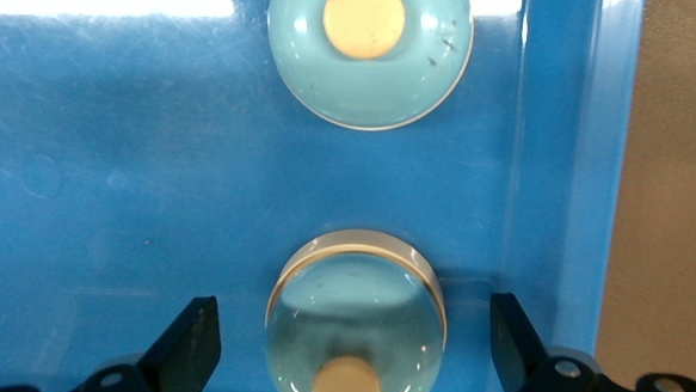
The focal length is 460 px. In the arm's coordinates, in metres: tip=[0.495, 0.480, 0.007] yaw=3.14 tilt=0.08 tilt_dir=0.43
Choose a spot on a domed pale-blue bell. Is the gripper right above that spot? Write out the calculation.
Domed pale-blue bell: pixel (371, 24)
Where the gripper would land: (354, 302)
Gap right in the image ~ 0.011 m
Gap up in the image ~ 0.093 m
Image right, in the arm's axes = (cos(yaw), sin(yaw)) = (cos(3.14), sin(3.14)) = (-1.000, 0.002)
Image up, in the arm's axes = (-sin(yaw), cos(yaw)) = (-0.002, -1.000)
Move = gap right * image right + gap up * image up = 0.011 * (-1.000, 0.002) + 0.093 * (-0.002, -1.000) = (-0.011, -0.093) m
Target = tip + move = (0.495, 0.480) + (-0.011, -0.093) = (0.484, 0.387) m
Length of the move = sqrt((-0.011)**2 + (-0.093)**2) = 0.094 m
Lined up (within 0.02 m)? 0.094 >= 0.02, so no
